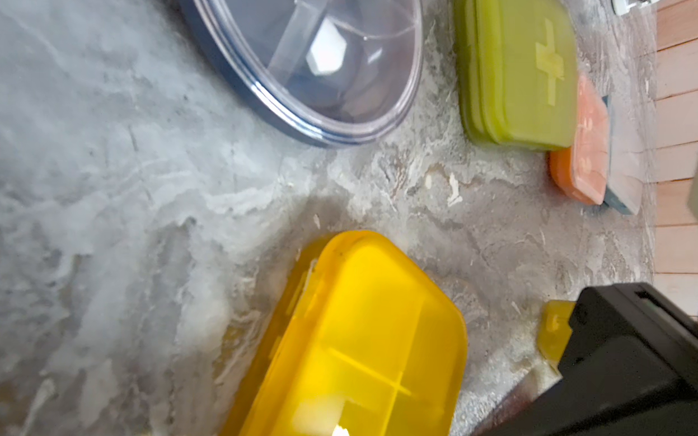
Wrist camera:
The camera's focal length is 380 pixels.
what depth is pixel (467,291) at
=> About 169 mm
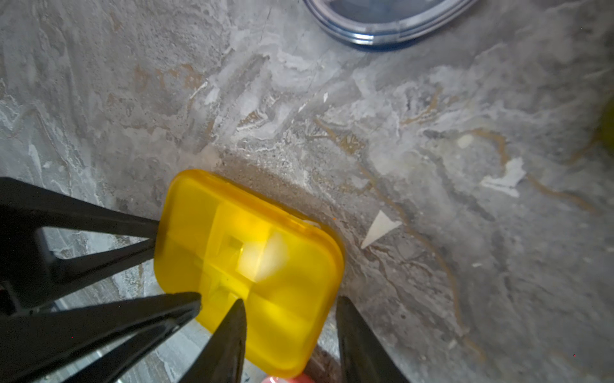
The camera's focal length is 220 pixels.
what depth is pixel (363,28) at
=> About 92 mm
